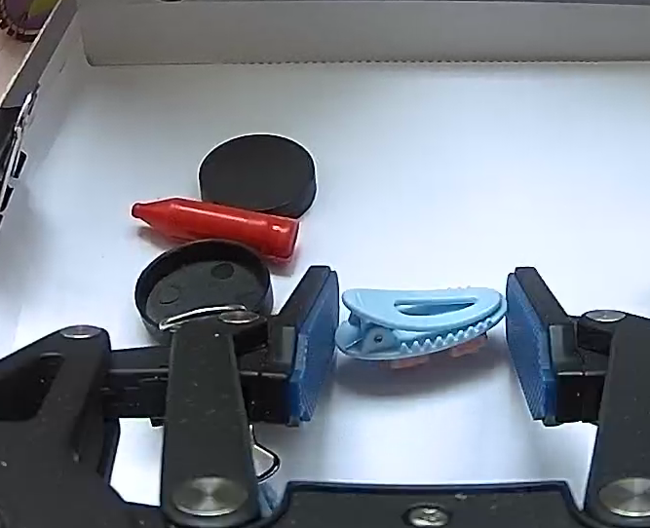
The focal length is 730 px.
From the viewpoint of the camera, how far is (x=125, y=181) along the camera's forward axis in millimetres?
214

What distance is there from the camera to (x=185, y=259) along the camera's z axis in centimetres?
18.7

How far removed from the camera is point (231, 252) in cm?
18.8

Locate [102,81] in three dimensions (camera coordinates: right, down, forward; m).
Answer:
(-0.080, -0.061, 0.245)

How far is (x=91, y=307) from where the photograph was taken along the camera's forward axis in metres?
0.184

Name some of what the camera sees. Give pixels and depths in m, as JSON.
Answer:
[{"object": "black lid", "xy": [204, 286], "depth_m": 0.181}, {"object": "light blue hair clip", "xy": [418, 325], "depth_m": 0.156}, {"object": "black disc", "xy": [257, 171], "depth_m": 0.208}, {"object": "shallow white tray", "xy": [433, 27], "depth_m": 0.246}]

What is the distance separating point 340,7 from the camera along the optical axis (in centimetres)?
24.1

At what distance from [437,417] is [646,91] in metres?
0.155

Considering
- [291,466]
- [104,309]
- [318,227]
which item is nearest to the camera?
[291,466]

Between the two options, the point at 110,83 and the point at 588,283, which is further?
the point at 110,83

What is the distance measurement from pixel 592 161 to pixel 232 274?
119mm

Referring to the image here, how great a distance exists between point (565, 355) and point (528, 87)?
0.530 feet

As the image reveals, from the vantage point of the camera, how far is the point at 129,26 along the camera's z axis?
0.244 metres

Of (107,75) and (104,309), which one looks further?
(107,75)

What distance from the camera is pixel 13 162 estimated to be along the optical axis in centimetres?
18.2

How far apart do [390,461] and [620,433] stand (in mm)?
91

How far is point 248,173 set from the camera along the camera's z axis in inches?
8.16

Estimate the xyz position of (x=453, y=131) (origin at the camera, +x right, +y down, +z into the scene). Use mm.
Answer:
(42, -43, 230)
